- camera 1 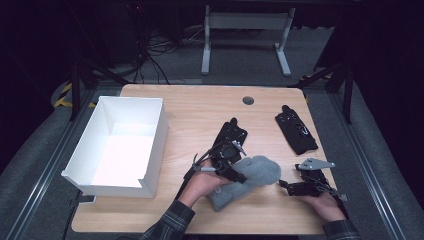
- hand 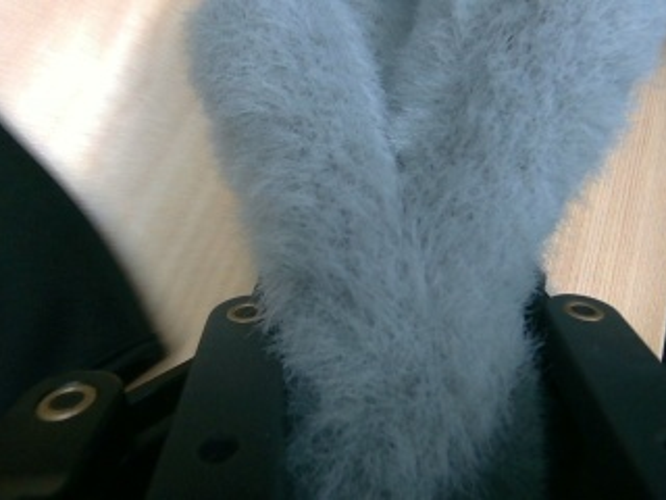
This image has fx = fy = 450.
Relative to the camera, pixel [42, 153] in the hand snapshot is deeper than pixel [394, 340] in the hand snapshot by 2.7 inches.
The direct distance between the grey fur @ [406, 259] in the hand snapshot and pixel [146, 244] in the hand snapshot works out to 3.7 inches.
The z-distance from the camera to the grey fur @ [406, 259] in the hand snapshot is 3.0 inches.
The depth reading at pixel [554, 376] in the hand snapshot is 2.8 inches.
